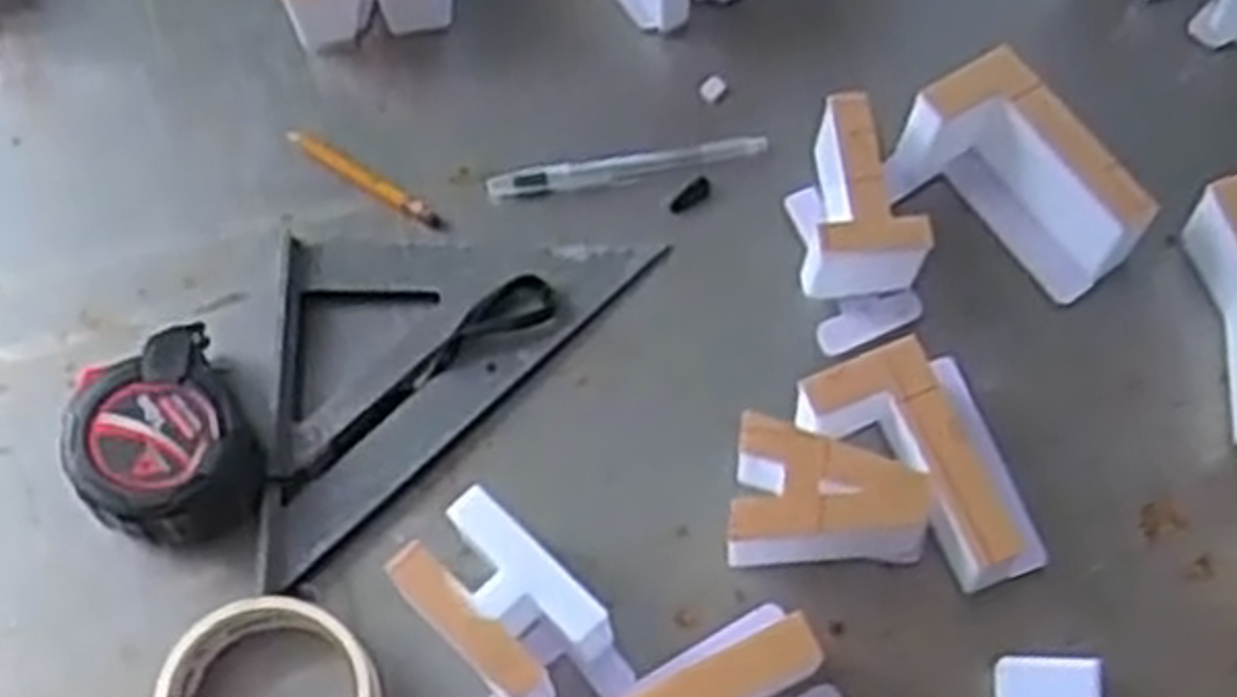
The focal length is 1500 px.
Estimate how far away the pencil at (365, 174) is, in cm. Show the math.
Edge pixels: (289, 132), (444, 228)
True size across the line of sight ≈ 8.9 cm
Apparent size = √((444 − 289)² + (228 − 132)²) = 182 px
Depth = focal length × true size / apparent size = 1500 × 8.9 / 182 = 73.4 cm
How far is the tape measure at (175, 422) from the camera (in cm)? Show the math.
Edge pixels: (118, 361), (206, 544)
True size across the line of sight ≈ 9.2 cm
Apparent size = √((206 − 118)² + (544 − 361)²) = 203 px
Depth = focal length × true size / apparent size = 1500 × 9.2 / 203 = 68.0 cm
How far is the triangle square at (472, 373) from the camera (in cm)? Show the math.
Edge pixels: (264, 594), (650, 247)
True size across the line of sight ≈ 24.1 cm
Apparent size = √((650 − 264)² + (594 − 247)²) = 519 px
Depth = focal length × true size / apparent size = 1500 × 24.1 / 519 = 69.7 cm
